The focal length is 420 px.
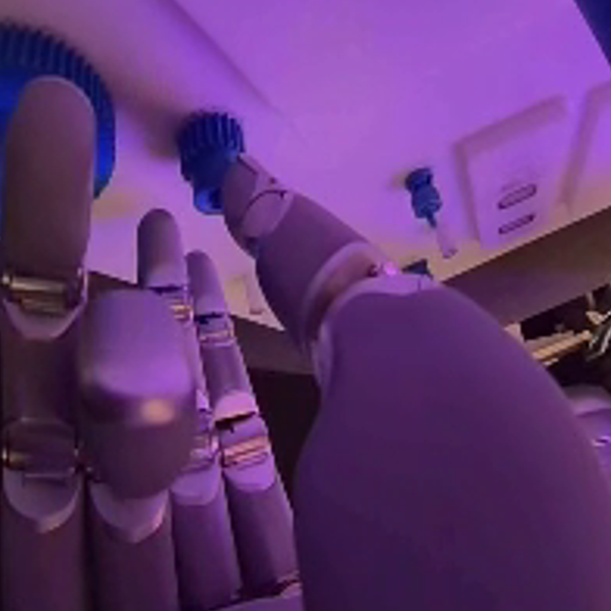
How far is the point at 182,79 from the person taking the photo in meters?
0.109

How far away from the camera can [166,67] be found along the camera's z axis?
0.341 ft

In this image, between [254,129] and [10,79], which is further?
[254,129]

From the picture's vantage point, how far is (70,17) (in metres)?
0.081

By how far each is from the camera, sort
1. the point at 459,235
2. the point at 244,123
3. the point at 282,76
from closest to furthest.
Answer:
the point at 282,76 → the point at 244,123 → the point at 459,235

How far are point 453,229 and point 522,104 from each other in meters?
0.095

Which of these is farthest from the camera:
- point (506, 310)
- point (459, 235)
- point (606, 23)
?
point (506, 310)

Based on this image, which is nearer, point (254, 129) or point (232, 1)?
point (232, 1)

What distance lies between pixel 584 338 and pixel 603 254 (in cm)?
120.2

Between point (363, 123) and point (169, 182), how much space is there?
7.1 centimetres

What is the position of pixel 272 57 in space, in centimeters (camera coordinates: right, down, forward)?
(-0.8, -5.0, 9.9)

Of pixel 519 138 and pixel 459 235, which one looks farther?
pixel 459 235

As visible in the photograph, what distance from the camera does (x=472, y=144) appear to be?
170 millimetres

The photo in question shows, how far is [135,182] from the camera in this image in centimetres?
13.9

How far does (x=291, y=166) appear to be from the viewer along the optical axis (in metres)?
0.158

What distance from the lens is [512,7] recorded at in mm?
97

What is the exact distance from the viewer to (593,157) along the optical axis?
18.8cm

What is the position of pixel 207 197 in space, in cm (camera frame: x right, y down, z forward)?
(-3.0, -2.6, 12.5)

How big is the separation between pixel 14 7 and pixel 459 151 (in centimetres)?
16.9

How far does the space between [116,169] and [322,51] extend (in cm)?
7.4

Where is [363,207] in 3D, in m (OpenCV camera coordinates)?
(0.028, -0.038, 0.200)

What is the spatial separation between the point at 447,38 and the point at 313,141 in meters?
0.057

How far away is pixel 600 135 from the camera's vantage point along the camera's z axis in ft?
0.560
